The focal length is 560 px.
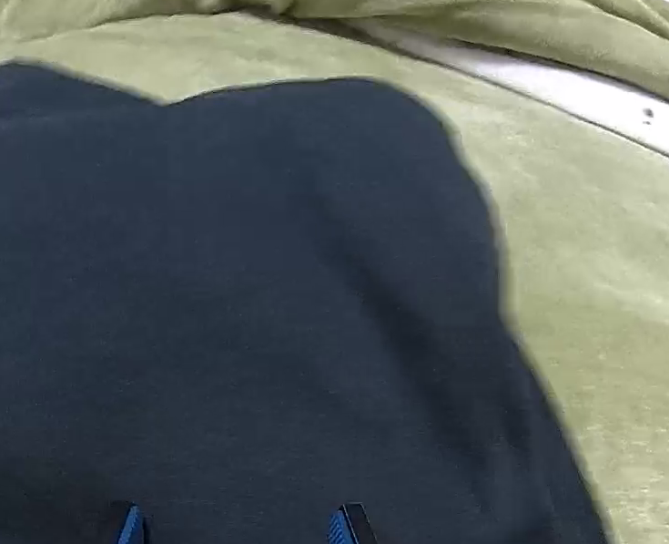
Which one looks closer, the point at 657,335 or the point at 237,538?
the point at 237,538

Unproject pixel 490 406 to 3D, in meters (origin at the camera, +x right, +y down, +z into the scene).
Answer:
(0.044, 0.036, 0.149)

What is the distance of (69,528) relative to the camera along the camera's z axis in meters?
0.104

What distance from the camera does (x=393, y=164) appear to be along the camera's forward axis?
20.8 centimetres

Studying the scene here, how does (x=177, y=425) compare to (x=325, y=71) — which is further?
(x=325, y=71)

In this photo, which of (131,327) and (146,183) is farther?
(146,183)

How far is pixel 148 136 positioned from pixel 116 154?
1.7 centimetres

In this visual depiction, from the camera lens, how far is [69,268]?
0.500 feet

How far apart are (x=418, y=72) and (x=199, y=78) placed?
16.9 cm

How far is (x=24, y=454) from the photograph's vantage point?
112mm

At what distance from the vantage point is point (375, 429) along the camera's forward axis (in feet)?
0.456

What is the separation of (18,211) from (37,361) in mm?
65

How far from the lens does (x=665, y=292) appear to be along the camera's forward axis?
26.8cm

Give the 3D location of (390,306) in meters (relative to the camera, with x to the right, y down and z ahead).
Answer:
(0.016, 0.010, 0.162)

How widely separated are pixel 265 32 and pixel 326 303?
15.41 inches

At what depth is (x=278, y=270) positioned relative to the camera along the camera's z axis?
0.164 meters

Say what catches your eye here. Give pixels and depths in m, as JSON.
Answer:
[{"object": "dark navy garment", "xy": [156, 340], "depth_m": 0.141}]

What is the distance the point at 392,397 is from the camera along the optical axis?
5.74 inches
